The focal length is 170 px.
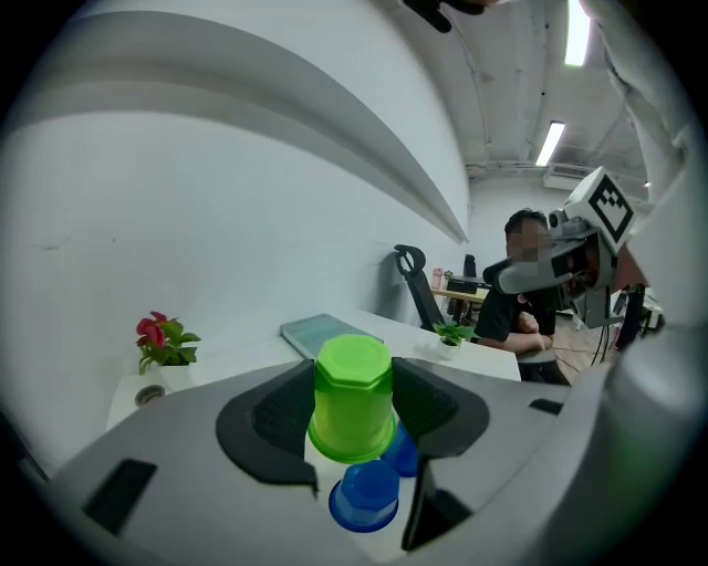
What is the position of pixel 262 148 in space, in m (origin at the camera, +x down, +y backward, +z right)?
(-0.345, -0.338, -0.238)

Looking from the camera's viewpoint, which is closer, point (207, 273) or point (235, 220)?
point (207, 273)

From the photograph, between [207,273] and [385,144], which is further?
[385,144]

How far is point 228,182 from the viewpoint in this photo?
0.302m

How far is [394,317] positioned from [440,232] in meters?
1.278

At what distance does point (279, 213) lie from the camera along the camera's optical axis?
0.416m

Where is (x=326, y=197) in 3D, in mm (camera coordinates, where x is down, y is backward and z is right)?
(-280, -527, -90)

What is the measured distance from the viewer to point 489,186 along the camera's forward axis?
10.147 ft

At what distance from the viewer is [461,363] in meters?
0.350

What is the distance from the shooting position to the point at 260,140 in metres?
0.328

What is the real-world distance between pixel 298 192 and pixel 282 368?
0.495 metres

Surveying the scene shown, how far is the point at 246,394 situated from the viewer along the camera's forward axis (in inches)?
1.93

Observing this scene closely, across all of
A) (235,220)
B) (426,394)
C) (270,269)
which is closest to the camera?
(426,394)

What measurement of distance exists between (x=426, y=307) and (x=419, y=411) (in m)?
0.670

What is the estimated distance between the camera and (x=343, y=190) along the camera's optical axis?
1.895 ft

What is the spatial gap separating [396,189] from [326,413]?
1.020m

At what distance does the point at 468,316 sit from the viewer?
225.0 cm
